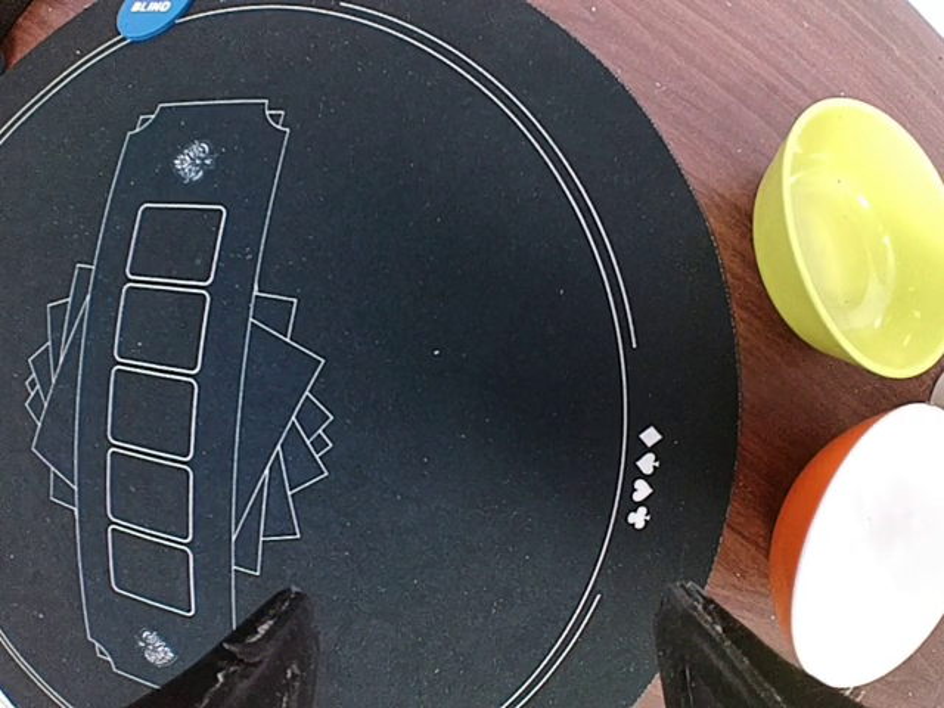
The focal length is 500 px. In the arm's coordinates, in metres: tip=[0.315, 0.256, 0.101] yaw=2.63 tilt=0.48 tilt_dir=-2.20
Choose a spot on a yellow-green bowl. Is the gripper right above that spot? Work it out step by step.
Yellow-green bowl: at (850, 195)
Where the gripper would land: (471, 515)
Gap right in the picture ≈ 0.181 m
Gap up in the picture ≈ 0.130 m
Picture right, in the arm's axes = (cos(yaw), sin(yaw)) = (cos(2.63), sin(2.63)) = (-0.872, 0.490)
Picture up, in the arm's axes = (-sin(yaw), cos(yaw)) = (-0.490, -0.872)
Move = gap right * picture right + gap up * picture up = 0.181 * (-0.872, 0.490) + 0.130 * (-0.490, -0.872) = (-0.222, -0.025) m
New position = tip + move = (0.315, 0.256) + (-0.222, -0.025) = (0.093, 0.231) m
Distance to move = sqrt((-0.222)^2 + (-0.025)^2) = 0.223 m
Lined up (within 0.02 m)? 0.223 >= 0.02, so no
